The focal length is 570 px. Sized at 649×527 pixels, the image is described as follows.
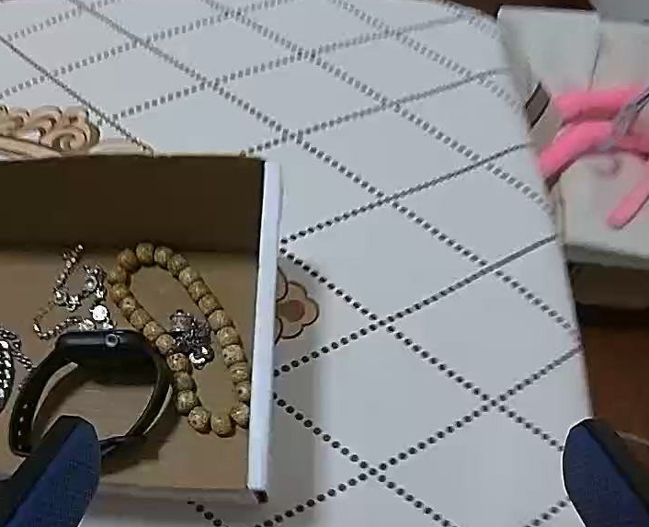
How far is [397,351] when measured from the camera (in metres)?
0.25

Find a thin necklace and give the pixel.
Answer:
(67, 302)

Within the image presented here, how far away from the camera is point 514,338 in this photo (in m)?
0.26

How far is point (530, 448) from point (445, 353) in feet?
0.20

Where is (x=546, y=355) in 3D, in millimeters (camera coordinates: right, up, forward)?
(107, -45, 257)

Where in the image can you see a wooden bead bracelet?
(196,308)

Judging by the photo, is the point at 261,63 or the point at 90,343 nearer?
the point at 90,343

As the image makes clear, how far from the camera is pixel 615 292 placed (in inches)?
26.48

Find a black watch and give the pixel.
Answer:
(95,372)

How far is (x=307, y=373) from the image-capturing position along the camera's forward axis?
0.25 metres

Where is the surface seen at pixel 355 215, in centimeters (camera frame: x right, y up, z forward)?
(1.6, 2.4, 28.6)

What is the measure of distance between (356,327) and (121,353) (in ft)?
0.35

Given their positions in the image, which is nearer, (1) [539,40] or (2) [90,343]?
(2) [90,343]

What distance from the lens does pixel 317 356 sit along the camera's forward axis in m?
0.25

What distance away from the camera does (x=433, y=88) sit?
0.33 m

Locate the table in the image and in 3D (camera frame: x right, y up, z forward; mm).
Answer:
(381, 152), at (31, 61, 306)

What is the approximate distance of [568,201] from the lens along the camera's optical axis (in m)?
0.61

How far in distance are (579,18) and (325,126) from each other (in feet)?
2.14

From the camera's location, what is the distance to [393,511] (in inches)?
8.69

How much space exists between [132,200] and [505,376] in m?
0.18
